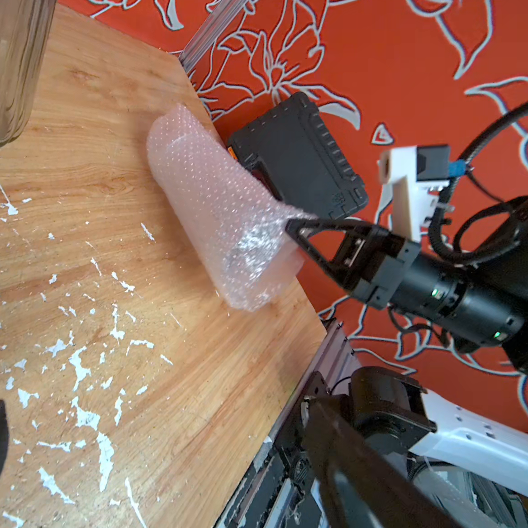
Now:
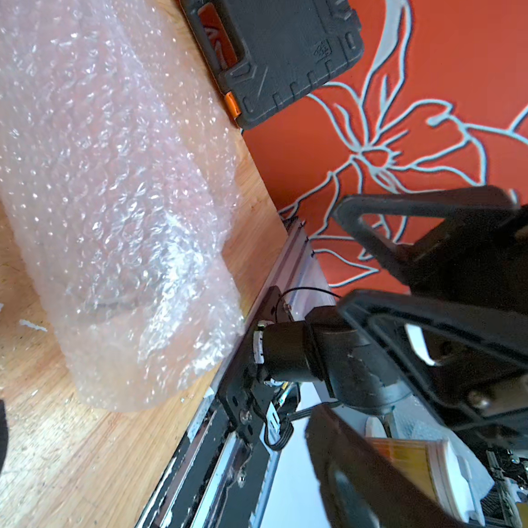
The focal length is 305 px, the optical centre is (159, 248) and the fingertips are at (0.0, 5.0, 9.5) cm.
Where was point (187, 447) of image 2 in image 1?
[254, 474]
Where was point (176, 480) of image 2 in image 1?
[247, 497]
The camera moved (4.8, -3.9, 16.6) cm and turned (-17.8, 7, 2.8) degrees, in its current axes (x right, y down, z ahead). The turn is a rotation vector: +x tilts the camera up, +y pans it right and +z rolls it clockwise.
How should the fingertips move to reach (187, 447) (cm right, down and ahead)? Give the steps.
In image 1: (254, 474)
Lens distortion: small
With the camera's turn undone = (254, 474) rotated by (17.8, -7, -2.8) degrees = (210, 344)
Disparity in y = 344 - 447 = -103 px
Pixels from centre = 344 - 248 = 96 px
Depth = (focal length * move down - pixels from centre * move ahead) / disparity = (305 * (-3.9) - 96 * 16.6) / (-103) = (-1189.5 - 1593.6) / (-103) = -2783.1 / (-103) = 27.0 cm
Right of the camera: about 2.5 cm
Down from the camera: about 16.5 cm
Offset = (right, down, depth) - fingertips = (2.5, 16.5, 27.0) - (0.0, 5.0, 9.5) = (2.5, 11.5, 17.5) cm
Between the fingers? no
